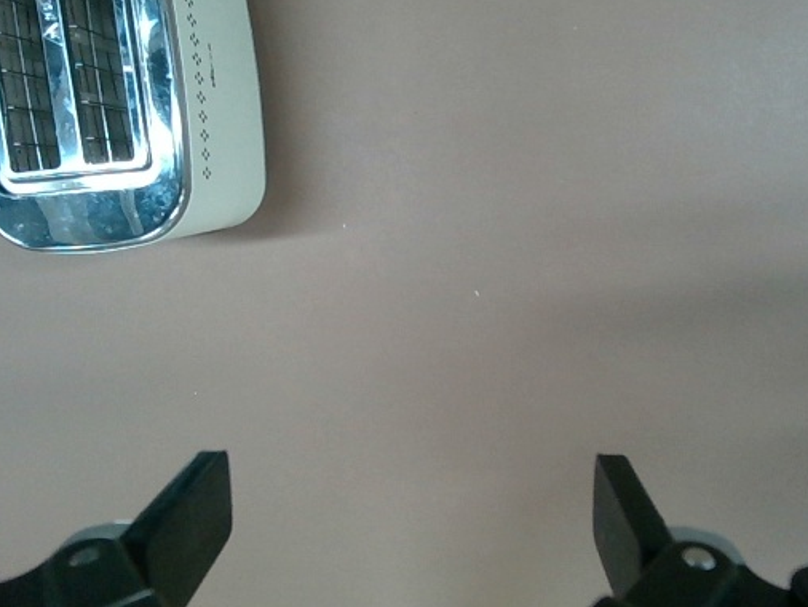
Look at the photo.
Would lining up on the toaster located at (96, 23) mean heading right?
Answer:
no
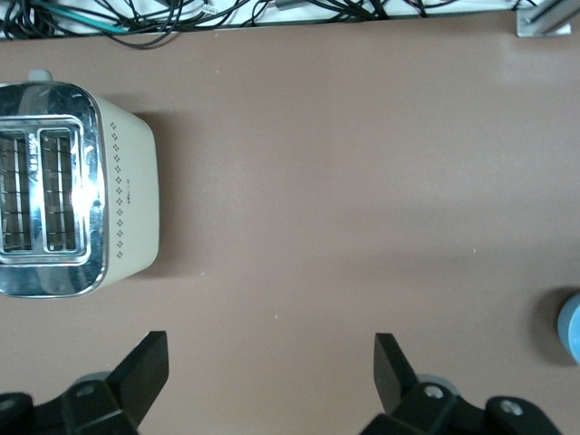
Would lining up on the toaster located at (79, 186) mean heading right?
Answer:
no
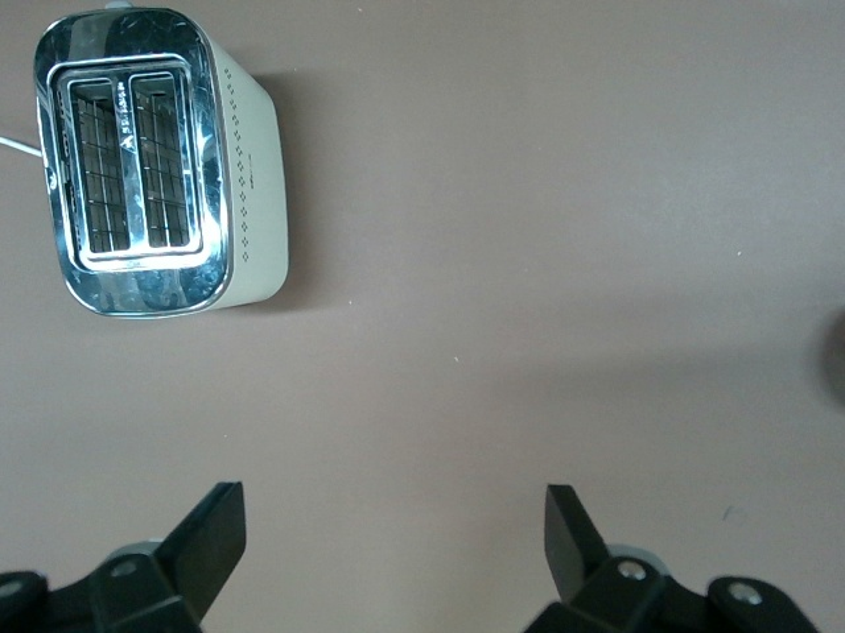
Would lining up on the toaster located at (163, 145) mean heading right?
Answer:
no
